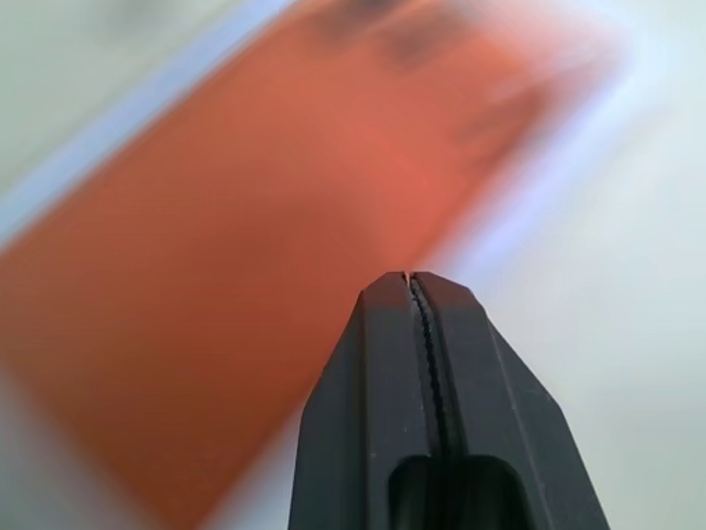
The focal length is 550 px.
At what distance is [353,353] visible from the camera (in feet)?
0.233

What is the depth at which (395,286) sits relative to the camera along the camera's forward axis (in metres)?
0.085

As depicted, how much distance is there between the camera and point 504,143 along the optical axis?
0.131 meters

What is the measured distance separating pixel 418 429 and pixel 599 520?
2.0cm

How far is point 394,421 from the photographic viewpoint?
6.1 centimetres

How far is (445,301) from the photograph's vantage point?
0.259 feet

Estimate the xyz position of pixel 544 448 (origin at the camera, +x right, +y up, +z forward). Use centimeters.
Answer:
(2.1, -2.0, 6.0)

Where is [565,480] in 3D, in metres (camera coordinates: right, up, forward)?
(0.023, -0.023, 0.058)

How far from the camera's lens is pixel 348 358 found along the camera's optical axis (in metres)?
0.071

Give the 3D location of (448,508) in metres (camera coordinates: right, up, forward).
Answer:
(0.011, -0.028, 0.062)

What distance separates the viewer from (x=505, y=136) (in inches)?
5.20

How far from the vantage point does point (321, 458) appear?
61 mm

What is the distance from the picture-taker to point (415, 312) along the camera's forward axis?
7.9 cm
